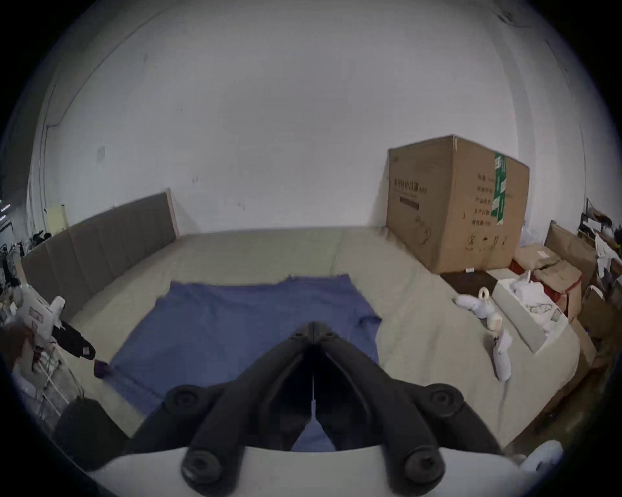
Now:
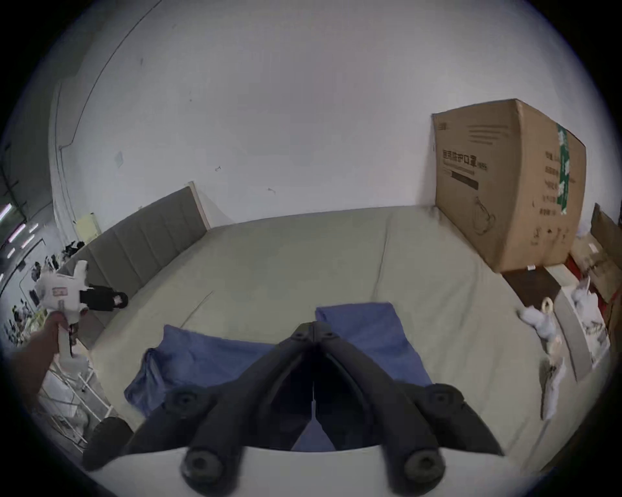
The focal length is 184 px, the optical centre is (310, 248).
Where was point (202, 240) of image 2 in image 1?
[172, 245]
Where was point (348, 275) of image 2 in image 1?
[304, 274]
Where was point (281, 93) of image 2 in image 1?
[262, 118]
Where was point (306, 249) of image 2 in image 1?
[269, 255]
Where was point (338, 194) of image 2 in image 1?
[299, 213]
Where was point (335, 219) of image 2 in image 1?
[295, 234]
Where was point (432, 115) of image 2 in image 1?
[389, 150]
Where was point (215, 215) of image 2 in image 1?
[186, 222]
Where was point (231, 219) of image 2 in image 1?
[200, 229]
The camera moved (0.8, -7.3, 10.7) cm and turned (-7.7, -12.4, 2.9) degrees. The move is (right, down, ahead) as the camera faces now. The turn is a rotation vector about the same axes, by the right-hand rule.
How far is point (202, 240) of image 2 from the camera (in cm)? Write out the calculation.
In image 1: (172, 245)
Lens distortion: too large to triangulate
Depth ≈ 104.4 cm
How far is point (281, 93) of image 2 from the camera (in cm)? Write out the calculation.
In image 1: (262, 118)
Lens distortion: too large to triangulate
Depth ≈ 72.0 cm
